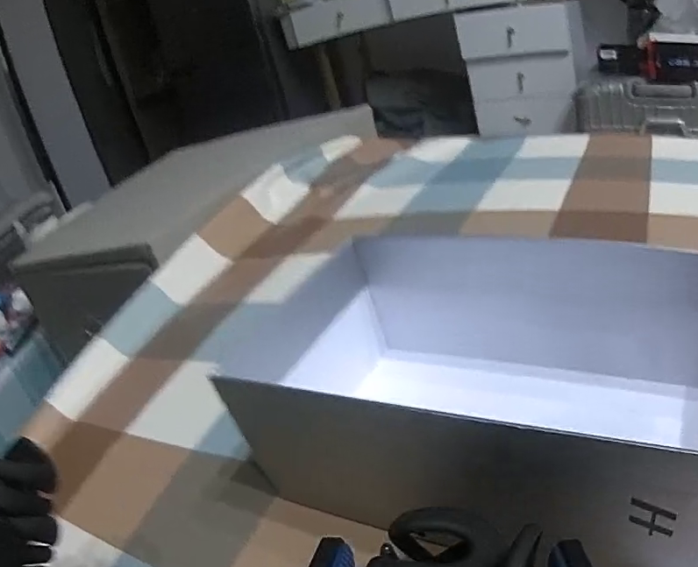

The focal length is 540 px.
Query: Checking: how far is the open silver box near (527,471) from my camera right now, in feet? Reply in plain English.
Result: Around 0.4 ft.
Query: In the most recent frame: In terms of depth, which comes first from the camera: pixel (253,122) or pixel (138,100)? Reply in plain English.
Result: The nearer one is pixel (253,122).
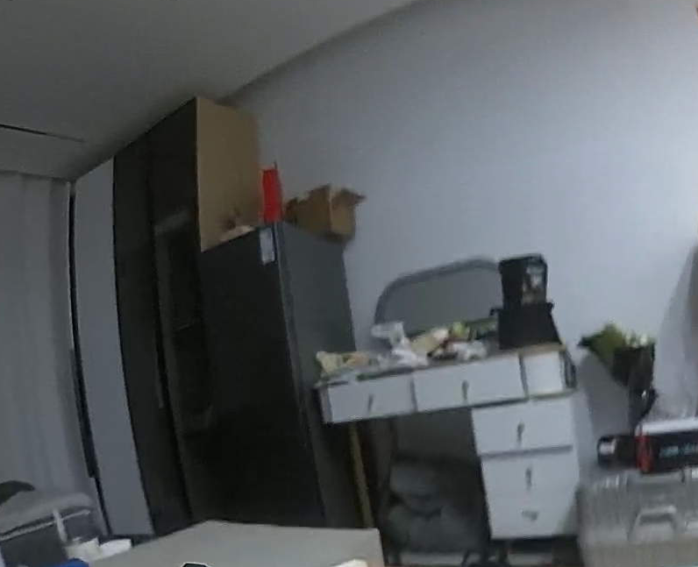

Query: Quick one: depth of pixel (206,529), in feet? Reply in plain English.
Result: 2.9 ft, roughly.
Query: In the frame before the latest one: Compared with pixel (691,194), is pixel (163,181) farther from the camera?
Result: yes
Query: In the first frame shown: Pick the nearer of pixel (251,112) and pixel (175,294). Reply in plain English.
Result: Pixel (175,294), by the look of it.
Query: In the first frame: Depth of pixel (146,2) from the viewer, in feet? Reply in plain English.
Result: Close to 6.8 ft.
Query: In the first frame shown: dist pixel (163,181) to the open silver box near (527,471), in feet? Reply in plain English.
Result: approx 2.1 ft
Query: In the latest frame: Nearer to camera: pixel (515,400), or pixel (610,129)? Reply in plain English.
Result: I'd say pixel (515,400).
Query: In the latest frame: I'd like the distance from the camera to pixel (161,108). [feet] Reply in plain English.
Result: About 9.9 ft from the camera.
